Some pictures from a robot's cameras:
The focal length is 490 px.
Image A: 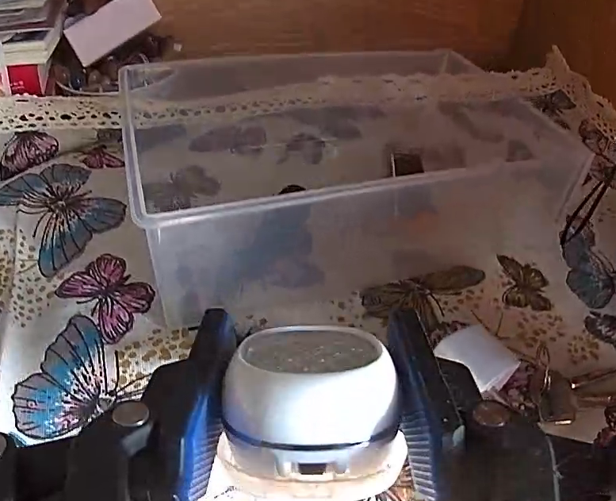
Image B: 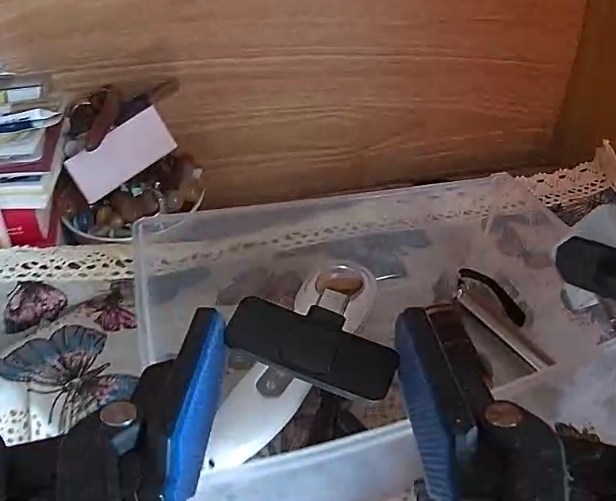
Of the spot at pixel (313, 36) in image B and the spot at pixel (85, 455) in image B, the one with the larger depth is the spot at pixel (313, 36) in image B.
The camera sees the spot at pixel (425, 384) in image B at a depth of 0.092 m.
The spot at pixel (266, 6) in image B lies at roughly 0.339 m from the camera.
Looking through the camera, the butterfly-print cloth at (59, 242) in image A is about 0.258 m away.
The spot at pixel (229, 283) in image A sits 0.223 m from the camera.
